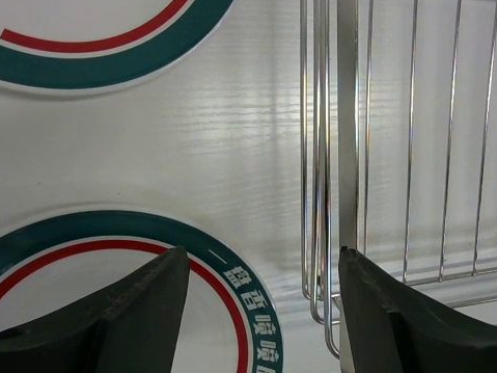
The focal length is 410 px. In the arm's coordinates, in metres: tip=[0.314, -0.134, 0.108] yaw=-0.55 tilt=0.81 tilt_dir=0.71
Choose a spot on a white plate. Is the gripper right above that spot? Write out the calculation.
White plate: at (53, 261)
Where the gripper would land: (216, 221)
Error right in the picture ≈ -0.089 m
Error up in the picture ≈ -0.017 m
Picture right, in the arm's axes = (cos(yaw), sin(yaw)) = (cos(-0.55), sin(-0.55)) = (0.853, -0.523)
Picture up, in the arm's axes = (-sin(yaw), cos(yaw)) = (0.523, 0.853)
Move = error right × picture right + error up × picture up = -0.089 × (0.853, -0.523) + (-0.017) × (0.523, 0.853) = (-0.085, 0.032) m
Target = tip + move = (0.314, -0.134) + (-0.085, 0.032) = (0.229, -0.102) m
Distance to move = √((-0.085)² + 0.032²) = 0.091 m
Lined up (within 0.02 m)? 0.091 ≥ 0.02, so no
